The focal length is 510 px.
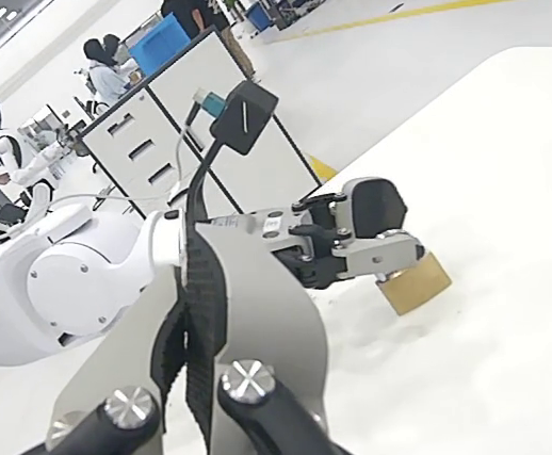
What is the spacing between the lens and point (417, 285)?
39.5cm

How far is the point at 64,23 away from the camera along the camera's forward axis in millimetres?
5468

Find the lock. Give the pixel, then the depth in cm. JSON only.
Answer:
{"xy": [418, 279], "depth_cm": 39.5}

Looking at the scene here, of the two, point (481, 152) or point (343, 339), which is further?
point (481, 152)

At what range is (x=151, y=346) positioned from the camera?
0.101 m

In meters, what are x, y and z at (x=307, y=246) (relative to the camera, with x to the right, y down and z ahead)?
(0.022, 0.011, 0.359)

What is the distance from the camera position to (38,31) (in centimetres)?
538.5

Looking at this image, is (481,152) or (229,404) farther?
(481,152)

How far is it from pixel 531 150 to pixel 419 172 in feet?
0.359

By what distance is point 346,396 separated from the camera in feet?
1.193

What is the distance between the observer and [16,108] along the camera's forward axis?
5271 millimetres

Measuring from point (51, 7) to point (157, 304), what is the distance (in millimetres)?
6367

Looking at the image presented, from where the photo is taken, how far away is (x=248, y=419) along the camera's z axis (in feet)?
0.272

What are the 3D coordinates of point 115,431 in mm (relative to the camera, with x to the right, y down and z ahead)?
(-25, 33, 79)

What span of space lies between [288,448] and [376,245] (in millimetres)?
303

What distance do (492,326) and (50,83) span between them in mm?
5914

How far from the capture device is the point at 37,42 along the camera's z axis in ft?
17.641
